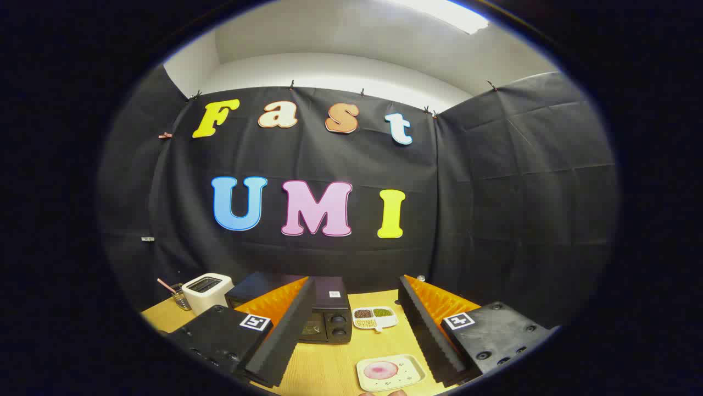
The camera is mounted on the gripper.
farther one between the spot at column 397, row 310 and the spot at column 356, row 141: the spot at column 356, row 141
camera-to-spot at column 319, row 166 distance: 92cm
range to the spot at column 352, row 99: 104cm
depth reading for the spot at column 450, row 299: 9cm
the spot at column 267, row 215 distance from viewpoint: 82cm
